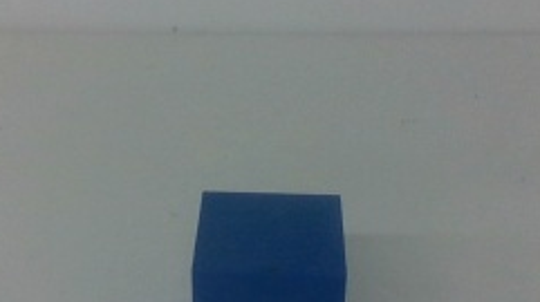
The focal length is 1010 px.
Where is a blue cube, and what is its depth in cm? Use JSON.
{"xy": [267, 274], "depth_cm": 32.4}
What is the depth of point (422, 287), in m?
0.405
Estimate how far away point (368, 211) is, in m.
0.452
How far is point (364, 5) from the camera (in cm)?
62.0
